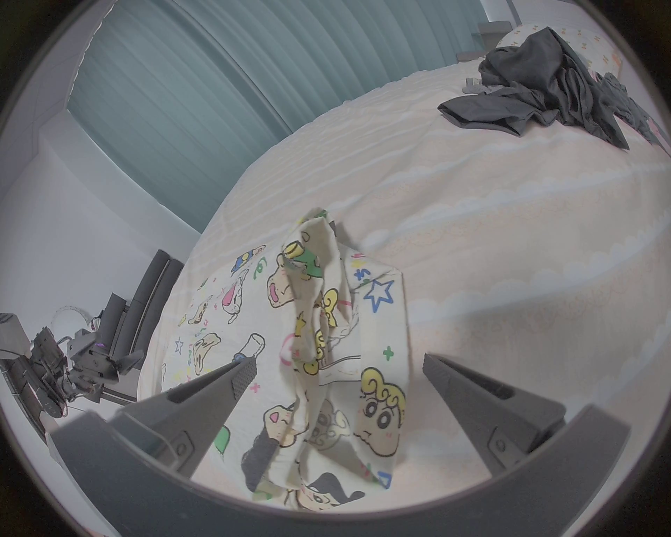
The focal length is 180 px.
Looking at the spot at <328, 364> and the spot at <253, 159>, the one further back is the spot at <253, 159>.
In camera coordinates, the spot at <456, 262> has a depth of 0.110 metres.
The spot at <395, 329> has a depth from the camera of 0.105 metres.
Seen from the camera, the spot at <269, 163> lies at a depth of 0.694 metres.
The depth at the spot at <305, 364> is 0.111 metres.
The depth at the spot at <480, 191> is 0.123 metres.
